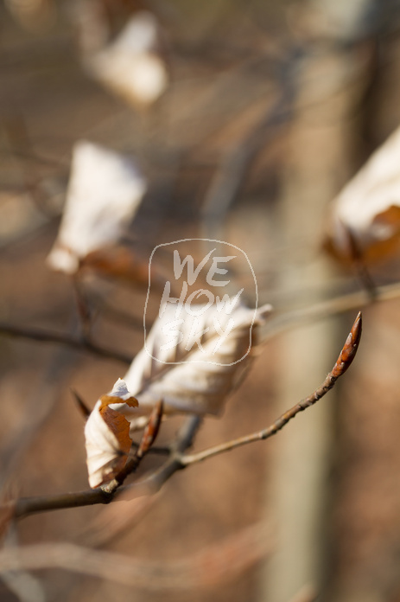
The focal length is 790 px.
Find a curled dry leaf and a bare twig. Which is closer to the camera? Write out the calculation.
Curled dry leaf: pixel (193, 359), depth ~ 25.2 cm
Bare twig: pixel (295, 409), depth ~ 21.0 cm
Compare the depths: 21.0 < 25.2
Closer: bare twig
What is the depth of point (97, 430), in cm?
21.4
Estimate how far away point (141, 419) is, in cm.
25.4
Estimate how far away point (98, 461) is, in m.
0.216
